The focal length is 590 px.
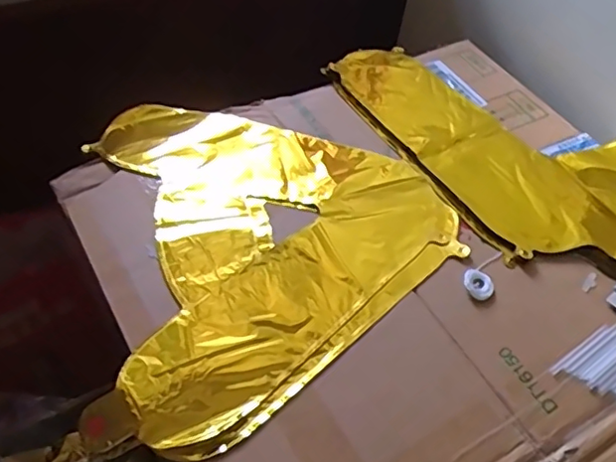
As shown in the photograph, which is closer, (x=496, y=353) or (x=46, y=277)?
(x=496, y=353)

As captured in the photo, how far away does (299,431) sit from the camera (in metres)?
0.47

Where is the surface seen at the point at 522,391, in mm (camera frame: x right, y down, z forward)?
(181, 136, 508)

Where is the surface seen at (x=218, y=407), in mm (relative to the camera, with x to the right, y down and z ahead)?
(-72, 141, 473)

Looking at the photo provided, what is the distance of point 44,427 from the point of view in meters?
0.93

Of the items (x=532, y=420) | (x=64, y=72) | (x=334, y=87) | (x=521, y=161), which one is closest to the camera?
(x=532, y=420)

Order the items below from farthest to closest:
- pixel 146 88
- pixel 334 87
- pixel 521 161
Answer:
pixel 146 88, pixel 334 87, pixel 521 161

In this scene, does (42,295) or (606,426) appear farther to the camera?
(42,295)

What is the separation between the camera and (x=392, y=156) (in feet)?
2.22

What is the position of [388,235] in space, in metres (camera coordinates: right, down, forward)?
(0.081, 0.005, 0.598)

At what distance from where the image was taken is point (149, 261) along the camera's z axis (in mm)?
558

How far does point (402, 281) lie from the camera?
0.56 m

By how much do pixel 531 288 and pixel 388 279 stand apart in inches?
5.44

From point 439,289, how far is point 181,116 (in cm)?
36.2

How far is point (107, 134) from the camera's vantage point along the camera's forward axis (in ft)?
2.28

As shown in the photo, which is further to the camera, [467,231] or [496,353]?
[467,231]

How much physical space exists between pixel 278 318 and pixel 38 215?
2.452ft

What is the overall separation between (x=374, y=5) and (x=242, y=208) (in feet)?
2.33

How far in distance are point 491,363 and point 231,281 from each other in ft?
0.80

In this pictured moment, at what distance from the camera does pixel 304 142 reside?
2.224ft

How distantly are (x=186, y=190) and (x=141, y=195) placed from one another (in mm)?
46

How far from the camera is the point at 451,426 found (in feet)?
1.58

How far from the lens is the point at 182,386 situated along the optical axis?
1.593ft
